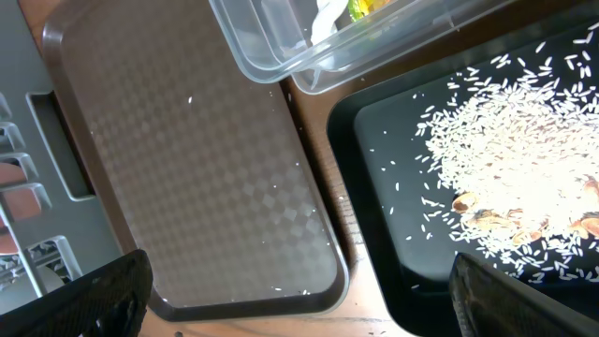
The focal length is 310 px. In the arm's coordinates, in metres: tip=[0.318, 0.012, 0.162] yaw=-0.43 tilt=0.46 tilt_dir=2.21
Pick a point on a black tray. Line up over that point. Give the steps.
Black tray: at (375, 117)
Where the gripper would land: (381, 171)
Gap right in the picture ≈ -0.007 m
Gap up in the picture ≈ 0.042 m
Picture right, in the arm's axes = (cos(yaw), sin(yaw)) = (cos(-0.43), sin(-0.43)) = (0.909, -0.417)
Picture up, in the arm's axes = (-sin(yaw), cos(yaw)) = (0.417, 0.909)
Move = gap right × picture right + gap up × picture up = -0.007 × (0.909, -0.417) + 0.042 × (0.417, 0.909) = (0.011, 0.041) m
Goal = tip + move = (0.318, 0.012) + (0.011, 0.041) = (0.329, 0.053) m
Length of the move = √(0.011² + 0.041²) = 0.042 m
Lined up before the move (within 0.02 m)? 0.042 ≥ 0.02, so no
